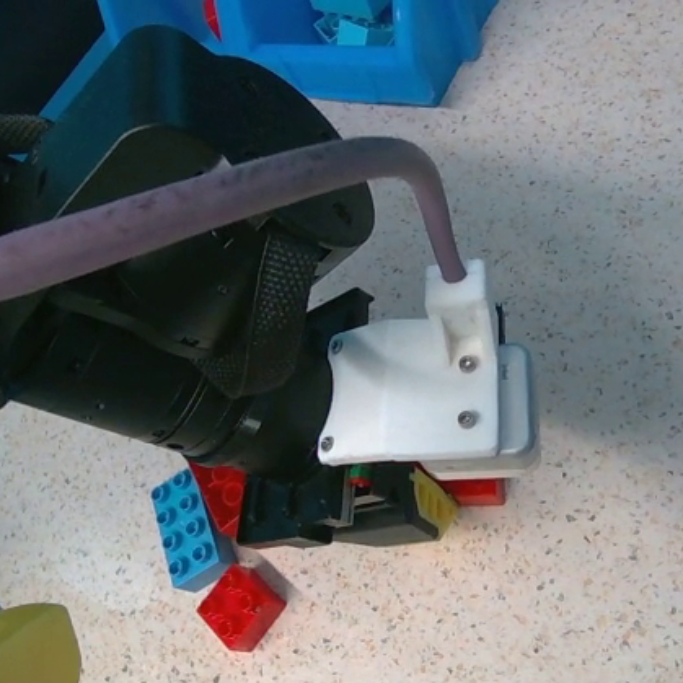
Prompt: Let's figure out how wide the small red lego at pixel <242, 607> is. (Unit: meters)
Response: 0.035

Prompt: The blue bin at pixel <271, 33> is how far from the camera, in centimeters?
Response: 46.1

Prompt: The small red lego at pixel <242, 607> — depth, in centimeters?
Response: 32.0

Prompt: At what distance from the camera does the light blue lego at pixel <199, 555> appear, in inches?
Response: 13.5

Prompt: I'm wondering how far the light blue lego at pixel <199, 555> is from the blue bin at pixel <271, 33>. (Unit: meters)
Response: 0.370

